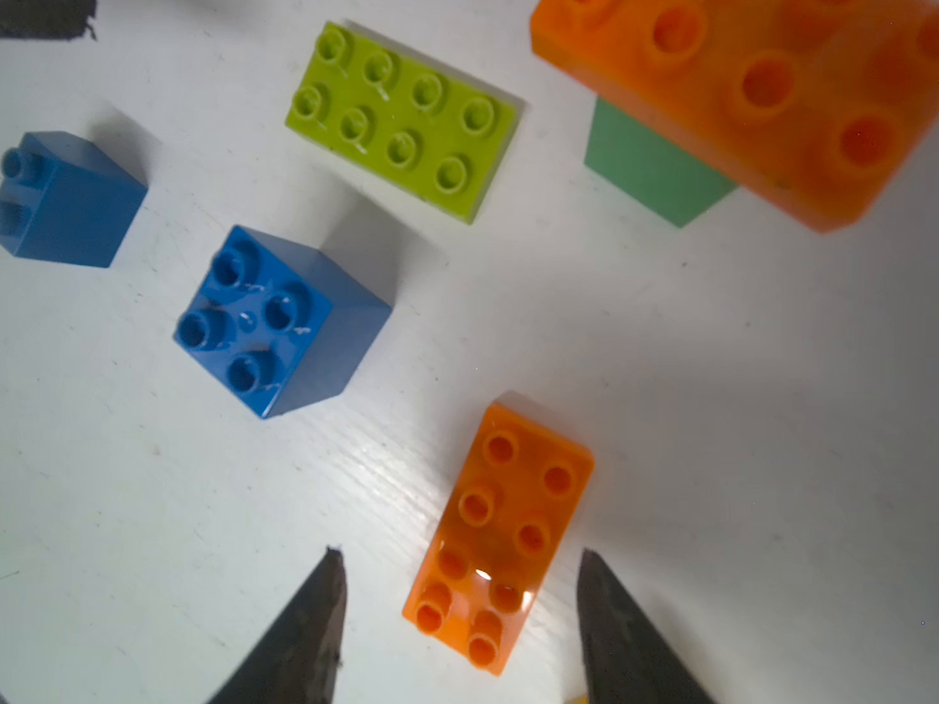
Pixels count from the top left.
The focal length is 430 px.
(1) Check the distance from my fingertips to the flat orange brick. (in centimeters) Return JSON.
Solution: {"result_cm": 2.5}
